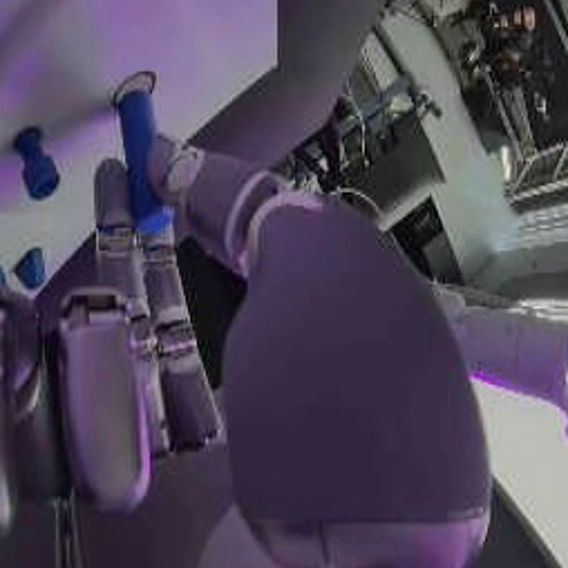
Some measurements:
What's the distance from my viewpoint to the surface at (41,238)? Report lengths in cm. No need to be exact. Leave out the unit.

15

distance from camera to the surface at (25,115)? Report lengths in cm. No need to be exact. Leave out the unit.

7

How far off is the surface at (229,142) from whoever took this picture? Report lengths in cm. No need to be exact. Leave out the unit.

29

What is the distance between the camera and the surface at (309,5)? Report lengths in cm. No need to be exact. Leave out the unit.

17

